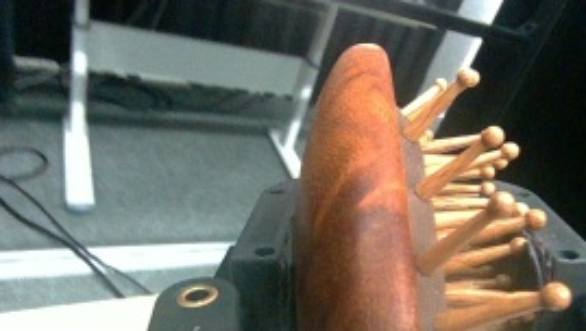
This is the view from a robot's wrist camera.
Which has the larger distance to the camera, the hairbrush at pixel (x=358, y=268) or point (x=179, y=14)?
Point (x=179, y=14) lies farther out.
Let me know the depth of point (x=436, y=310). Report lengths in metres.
It's about 0.076 metres away.
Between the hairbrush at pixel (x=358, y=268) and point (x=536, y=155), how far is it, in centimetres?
That's roughly 140.5 centimetres.
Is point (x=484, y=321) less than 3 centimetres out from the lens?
no
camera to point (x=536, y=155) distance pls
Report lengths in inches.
Close to 50.7 inches.
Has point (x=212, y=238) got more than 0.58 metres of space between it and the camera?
yes
